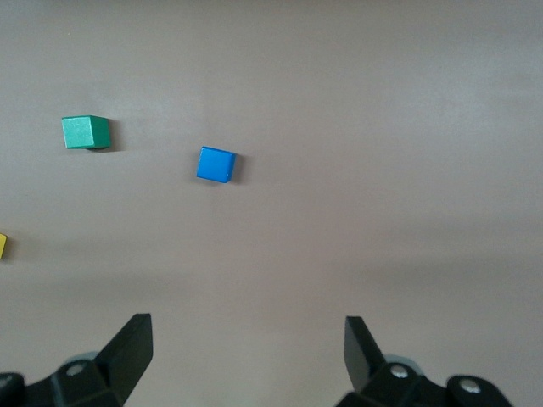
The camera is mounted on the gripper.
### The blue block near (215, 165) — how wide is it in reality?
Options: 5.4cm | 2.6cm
5.4cm

